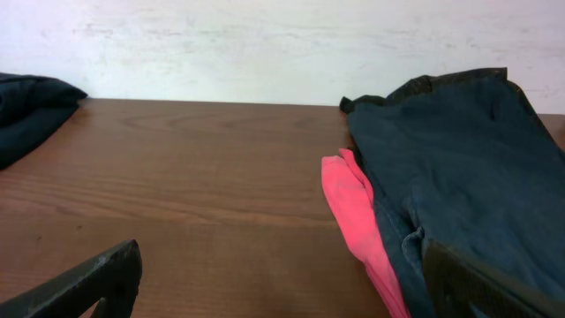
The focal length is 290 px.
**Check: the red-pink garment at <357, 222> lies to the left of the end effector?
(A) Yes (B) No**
(B)

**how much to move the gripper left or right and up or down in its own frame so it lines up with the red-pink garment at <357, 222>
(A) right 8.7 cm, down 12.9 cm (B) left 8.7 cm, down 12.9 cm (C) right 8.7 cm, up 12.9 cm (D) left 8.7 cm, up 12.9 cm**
(A)

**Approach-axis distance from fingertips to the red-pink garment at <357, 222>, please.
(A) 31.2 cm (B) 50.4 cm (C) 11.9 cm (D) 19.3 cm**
(D)

